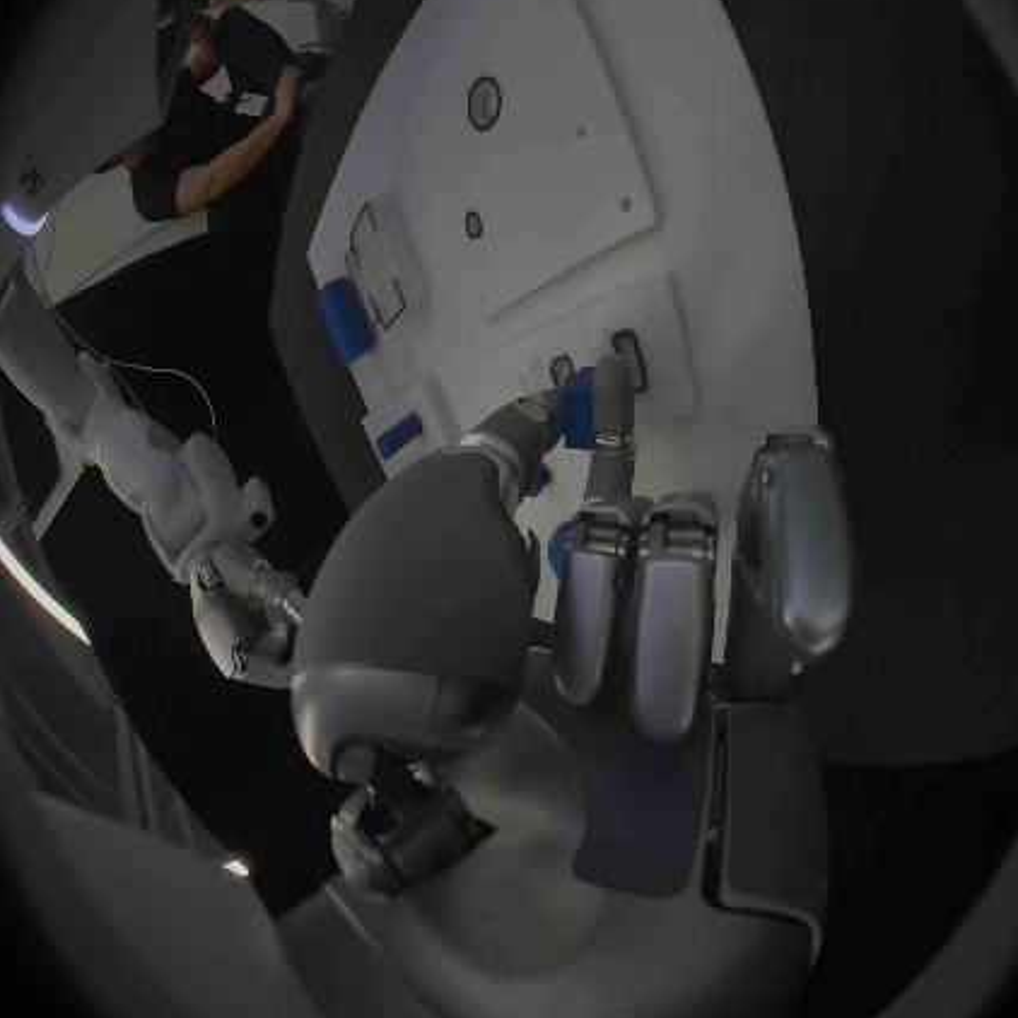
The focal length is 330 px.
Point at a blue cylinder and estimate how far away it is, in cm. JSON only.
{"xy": [346, 324], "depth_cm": 24.8}
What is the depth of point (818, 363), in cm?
10.6
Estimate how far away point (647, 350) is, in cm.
13.6
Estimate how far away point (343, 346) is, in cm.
25.3
